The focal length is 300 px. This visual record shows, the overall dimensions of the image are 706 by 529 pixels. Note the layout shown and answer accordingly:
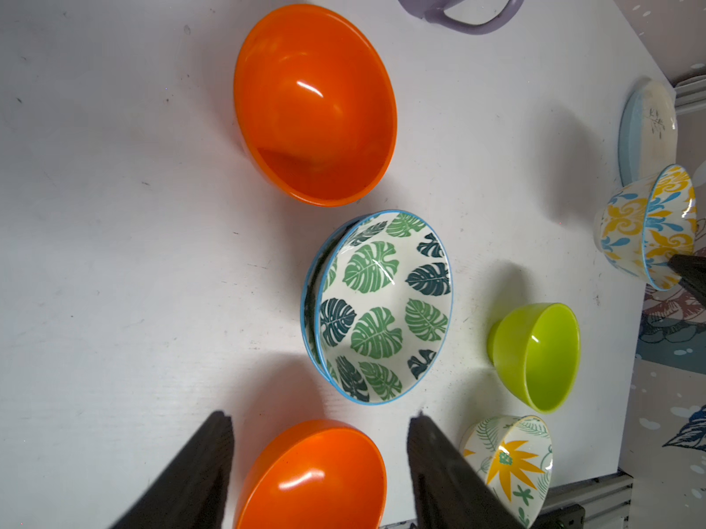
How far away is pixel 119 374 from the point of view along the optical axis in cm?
17.4

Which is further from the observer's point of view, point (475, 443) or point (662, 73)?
point (662, 73)

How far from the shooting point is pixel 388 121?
0.208 meters

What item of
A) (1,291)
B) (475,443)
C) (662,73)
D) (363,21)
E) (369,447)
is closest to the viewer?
(1,291)

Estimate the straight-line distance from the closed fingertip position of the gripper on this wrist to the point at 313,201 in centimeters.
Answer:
11.9

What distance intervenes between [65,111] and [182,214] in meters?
0.079

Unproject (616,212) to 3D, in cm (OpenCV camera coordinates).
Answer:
(27.7, -5.2, 34.6)

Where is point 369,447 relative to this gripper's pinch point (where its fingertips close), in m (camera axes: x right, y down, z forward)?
(0.020, 0.075, 0.123)

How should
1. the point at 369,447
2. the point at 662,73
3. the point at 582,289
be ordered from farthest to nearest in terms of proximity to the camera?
the point at 662,73
the point at 582,289
the point at 369,447

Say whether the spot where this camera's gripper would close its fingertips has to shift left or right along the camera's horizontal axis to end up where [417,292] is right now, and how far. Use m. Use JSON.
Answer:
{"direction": "right", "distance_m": 0.060}

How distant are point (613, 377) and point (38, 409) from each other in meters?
0.772

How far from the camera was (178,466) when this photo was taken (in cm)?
6.8

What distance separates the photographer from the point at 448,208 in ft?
1.071

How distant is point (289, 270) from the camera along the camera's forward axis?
0.231m

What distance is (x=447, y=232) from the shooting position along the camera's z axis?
0.326 metres

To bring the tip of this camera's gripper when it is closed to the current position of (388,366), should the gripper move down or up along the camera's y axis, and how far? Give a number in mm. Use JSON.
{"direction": "down", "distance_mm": 23}

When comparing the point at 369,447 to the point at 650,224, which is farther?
the point at 650,224

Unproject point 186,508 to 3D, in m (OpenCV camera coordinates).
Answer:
(-0.037, 0.051, 0.063)

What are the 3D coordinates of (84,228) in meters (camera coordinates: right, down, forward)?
(-0.160, -0.020, 0.160)

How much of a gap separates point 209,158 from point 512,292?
373 millimetres

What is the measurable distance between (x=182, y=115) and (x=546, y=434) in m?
0.455

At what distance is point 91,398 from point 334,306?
16.4 centimetres

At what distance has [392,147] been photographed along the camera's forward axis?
206mm

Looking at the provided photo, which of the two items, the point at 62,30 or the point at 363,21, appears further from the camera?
the point at 363,21

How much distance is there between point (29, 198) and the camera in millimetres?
146

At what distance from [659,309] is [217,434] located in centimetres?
87.1

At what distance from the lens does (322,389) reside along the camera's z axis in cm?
25.5
